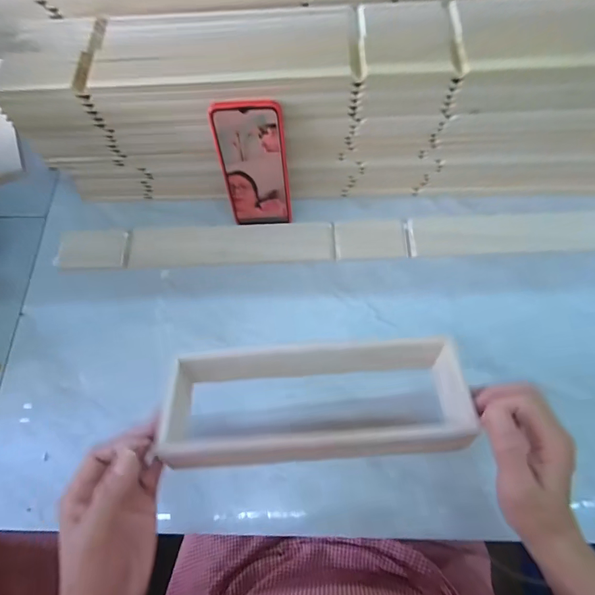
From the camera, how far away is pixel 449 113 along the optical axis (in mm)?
429

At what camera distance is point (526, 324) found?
0.461 m

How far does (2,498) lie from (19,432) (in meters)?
0.071

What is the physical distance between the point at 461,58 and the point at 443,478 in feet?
1.430

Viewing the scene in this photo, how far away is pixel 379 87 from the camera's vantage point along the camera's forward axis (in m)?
0.401

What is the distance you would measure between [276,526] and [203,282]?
31.3 centimetres

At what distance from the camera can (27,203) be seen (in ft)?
1.899

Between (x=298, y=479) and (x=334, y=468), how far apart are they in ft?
0.137

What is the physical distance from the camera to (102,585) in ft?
0.892

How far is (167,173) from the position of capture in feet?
1.723

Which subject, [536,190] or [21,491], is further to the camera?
[536,190]

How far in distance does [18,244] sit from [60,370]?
19.6 centimetres

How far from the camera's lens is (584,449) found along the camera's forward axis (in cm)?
42.1

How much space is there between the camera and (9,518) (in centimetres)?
41.8

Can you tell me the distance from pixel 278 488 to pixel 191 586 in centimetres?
17.8

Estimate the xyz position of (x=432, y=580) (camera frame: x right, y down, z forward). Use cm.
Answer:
(15.3, 32.1, 41.0)

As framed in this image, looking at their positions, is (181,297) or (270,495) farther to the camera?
(181,297)

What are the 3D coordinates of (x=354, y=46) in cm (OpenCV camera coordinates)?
(5.9, -25.8, 41.1)

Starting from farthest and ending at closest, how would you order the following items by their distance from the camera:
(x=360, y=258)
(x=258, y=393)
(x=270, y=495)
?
(x=360, y=258)
(x=258, y=393)
(x=270, y=495)

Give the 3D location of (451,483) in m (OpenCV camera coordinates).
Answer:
(0.168, 0.202, 0.398)

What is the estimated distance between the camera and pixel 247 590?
0.411 meters

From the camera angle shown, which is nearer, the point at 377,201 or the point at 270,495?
the point at 270,495

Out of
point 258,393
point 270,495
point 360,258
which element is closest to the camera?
point 270,495
